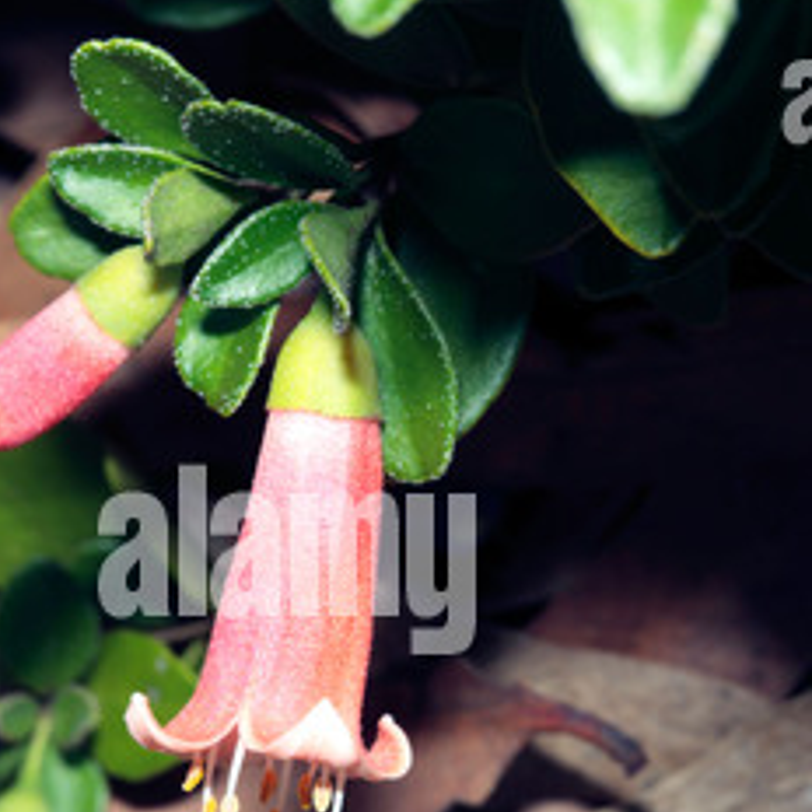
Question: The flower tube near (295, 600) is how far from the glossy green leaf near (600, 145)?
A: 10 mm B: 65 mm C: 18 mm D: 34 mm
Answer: D

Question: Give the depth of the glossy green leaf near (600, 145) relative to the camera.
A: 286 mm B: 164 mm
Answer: B

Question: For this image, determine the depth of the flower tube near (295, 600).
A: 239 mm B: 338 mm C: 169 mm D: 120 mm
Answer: C

